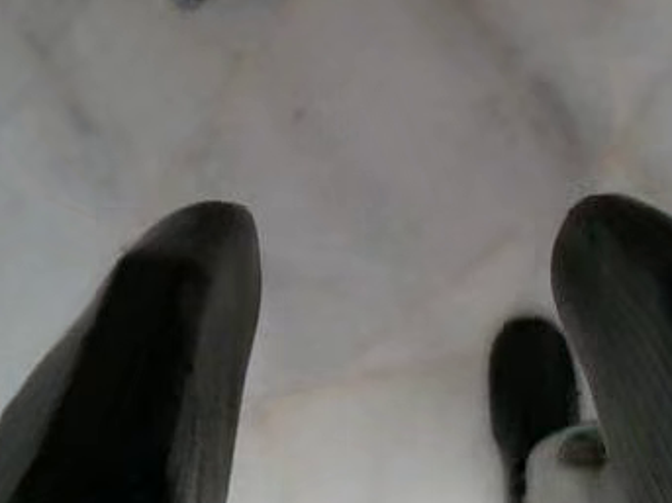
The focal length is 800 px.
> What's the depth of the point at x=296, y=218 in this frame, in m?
0.692
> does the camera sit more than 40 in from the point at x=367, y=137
no
